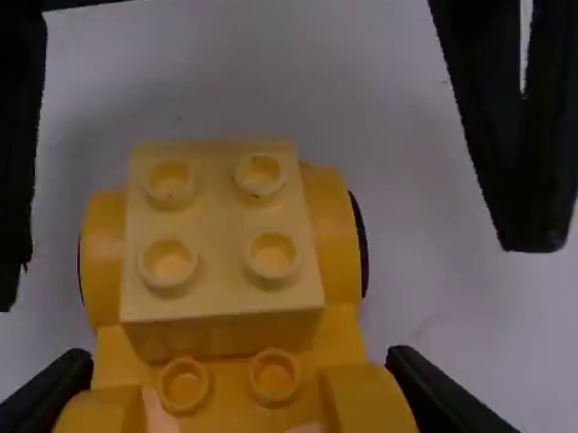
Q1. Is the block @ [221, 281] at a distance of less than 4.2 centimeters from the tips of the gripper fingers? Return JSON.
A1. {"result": true}

